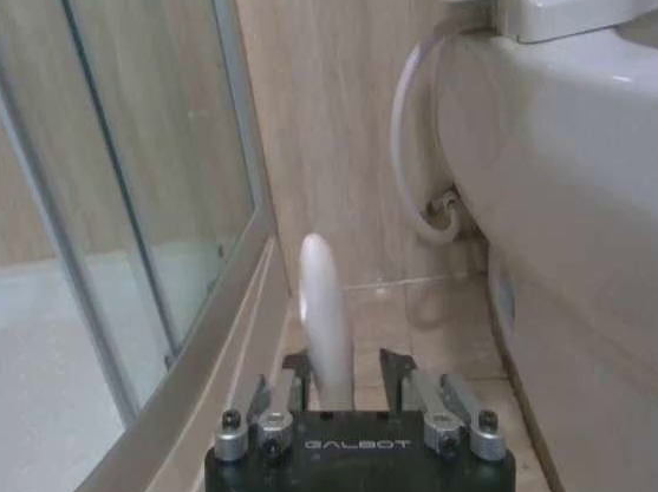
I want the depth gap: how far behind the point at (499,465) is the point at (131,266)? Reply in plain English. Answer: Roughly 0.336 m farther from the camera.
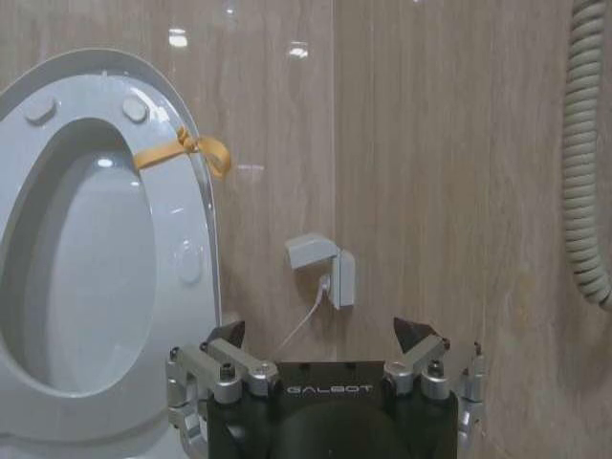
I want the depth gap: how far behind the point at (475,118) is the lid seen at (86,267)? Reply in plain English. Answer: Roughly 0.085 m farther from the camera.
